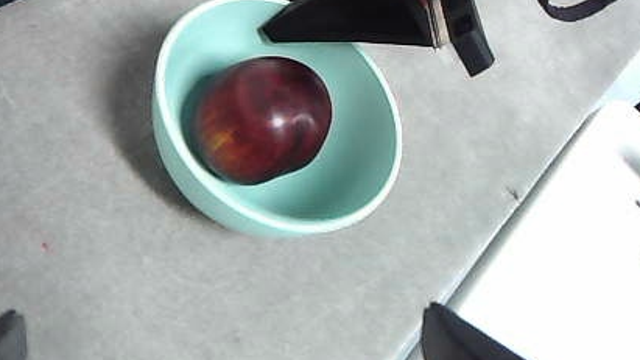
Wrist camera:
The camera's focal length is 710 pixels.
Operator: Distance between end-effector fingertips and the plum at 260,120 (cm)? Just the number.
Robot: 19.5
